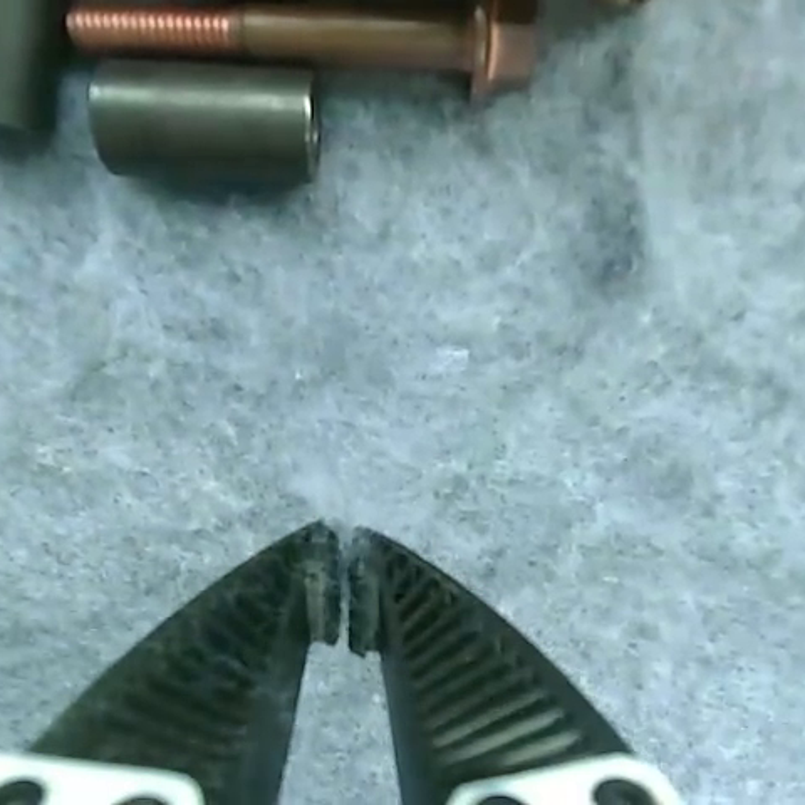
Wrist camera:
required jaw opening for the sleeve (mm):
22
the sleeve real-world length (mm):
36
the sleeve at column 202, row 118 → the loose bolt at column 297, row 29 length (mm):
20
